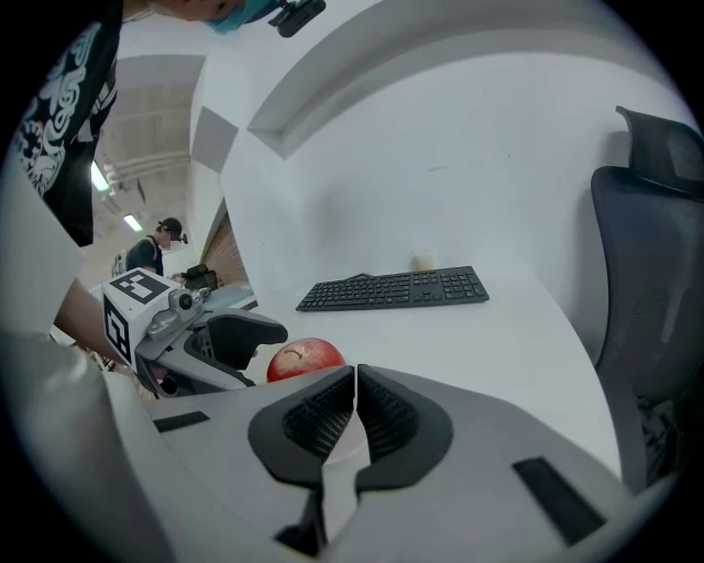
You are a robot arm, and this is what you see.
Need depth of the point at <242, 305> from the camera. The point at <242, 305> sits about 0.961 metres away.
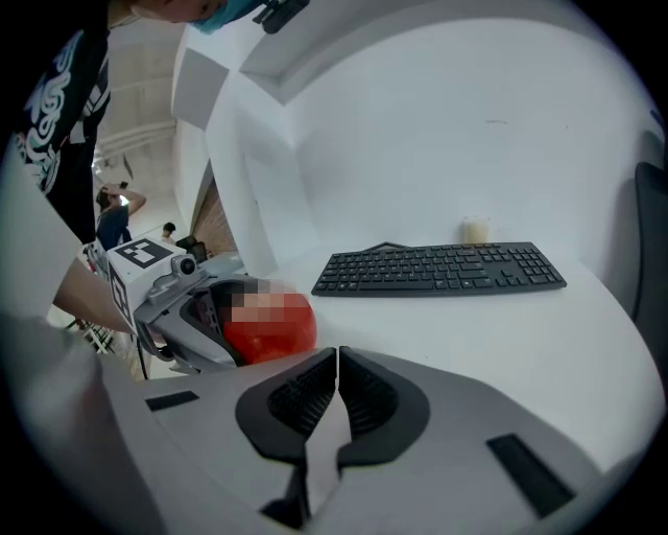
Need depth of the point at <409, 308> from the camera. The point at <409, 308> sits about 0.212 metres away.
